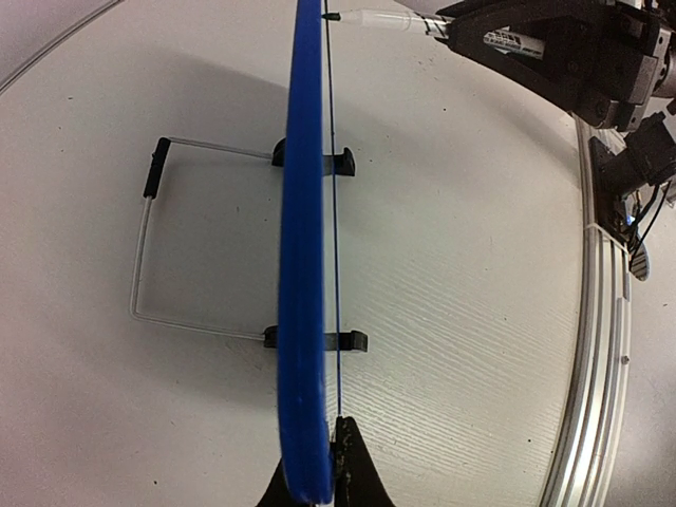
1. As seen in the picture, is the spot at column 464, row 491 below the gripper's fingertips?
Yes.
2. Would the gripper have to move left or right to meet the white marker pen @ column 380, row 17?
Going by the photo, right.
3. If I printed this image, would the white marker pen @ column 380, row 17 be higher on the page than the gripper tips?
Yes.
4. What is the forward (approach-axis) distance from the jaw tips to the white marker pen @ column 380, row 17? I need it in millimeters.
92 millimeters from the fingertips.
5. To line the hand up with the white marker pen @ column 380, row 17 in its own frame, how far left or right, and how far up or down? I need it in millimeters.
Go 21 millimeters to the right and 118 millimeters up.
